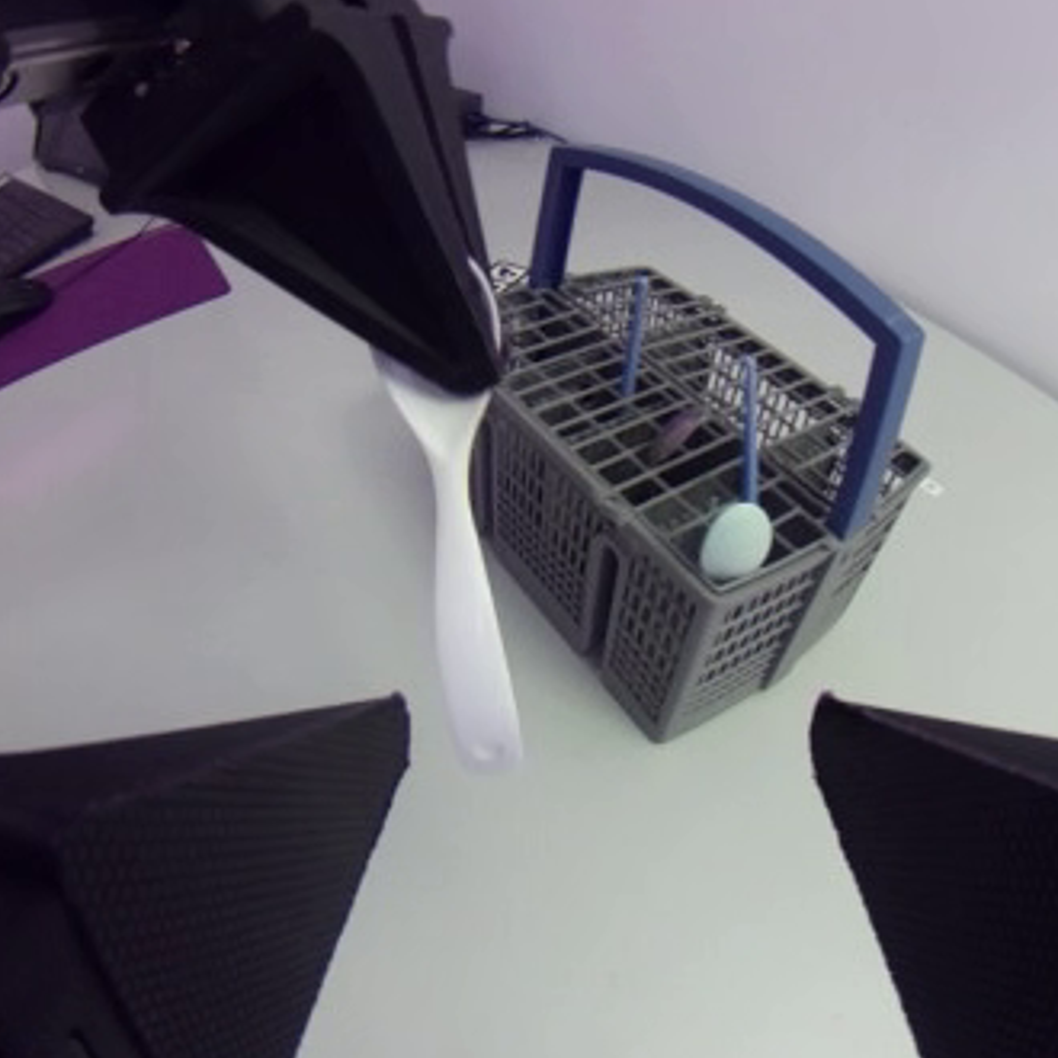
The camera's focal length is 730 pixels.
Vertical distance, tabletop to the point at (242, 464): 0.0 centimetres
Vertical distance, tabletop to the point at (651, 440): 11.7 centimetres
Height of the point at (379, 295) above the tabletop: 24.5 centimetres
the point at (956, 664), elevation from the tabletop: 0.0 centimetres
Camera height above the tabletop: 31.2 centimetres
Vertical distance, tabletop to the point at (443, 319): 24.2 centimetres
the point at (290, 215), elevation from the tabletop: 26.2 centimetres
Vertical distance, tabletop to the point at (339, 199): 26.5 centimetres
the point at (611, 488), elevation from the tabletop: 11.6 centimetres
